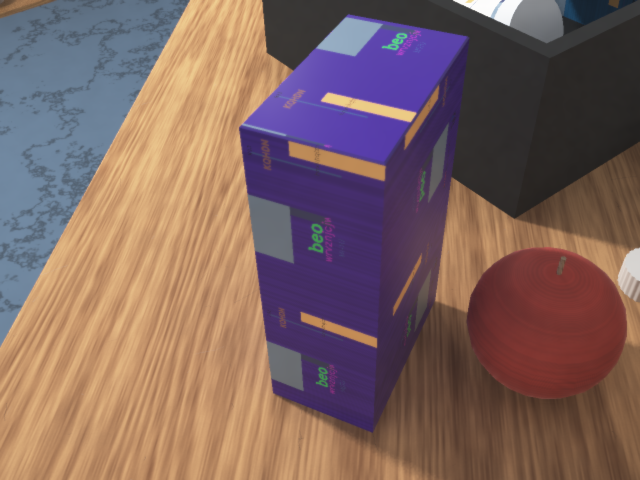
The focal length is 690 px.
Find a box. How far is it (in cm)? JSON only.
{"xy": [353, 209], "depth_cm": 25.5}
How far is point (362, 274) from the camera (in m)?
0.276
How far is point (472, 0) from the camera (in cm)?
48.6
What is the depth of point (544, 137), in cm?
43.1
